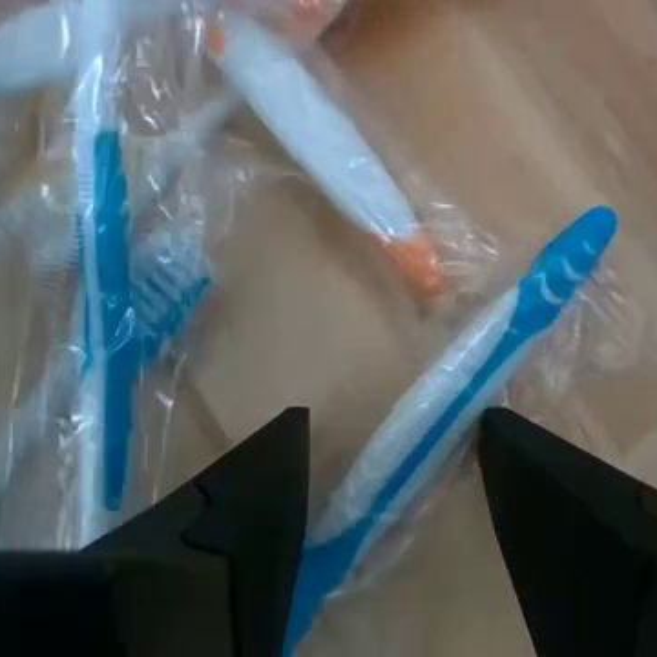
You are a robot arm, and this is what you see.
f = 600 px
required lateral move for the blue-and-white toothbrush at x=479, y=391: Right
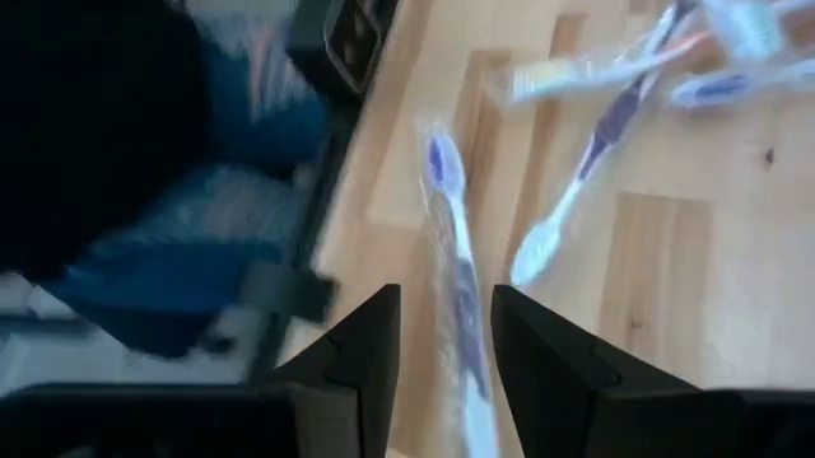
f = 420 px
required lateral move for the wrapped purple toothbrush at x=455, y=295: Right
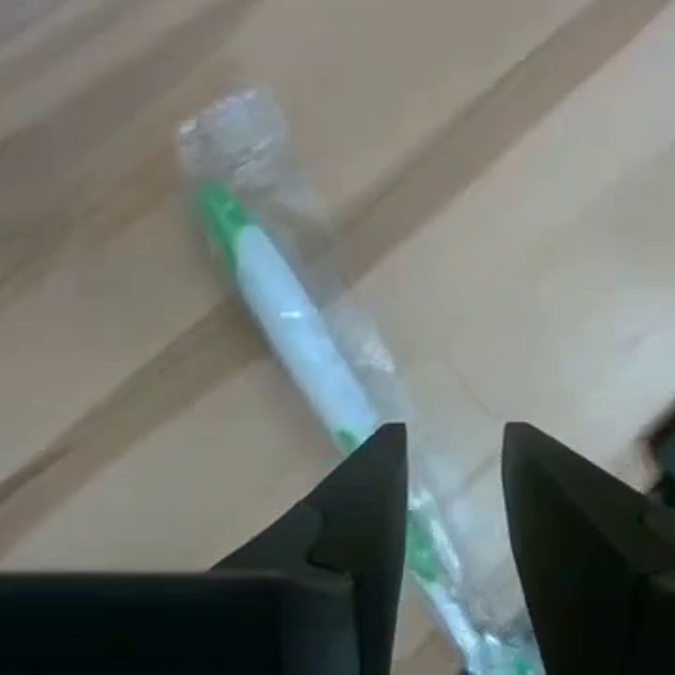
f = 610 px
required lateral move for the green-accented toothbrush at x=297, y=329: Left
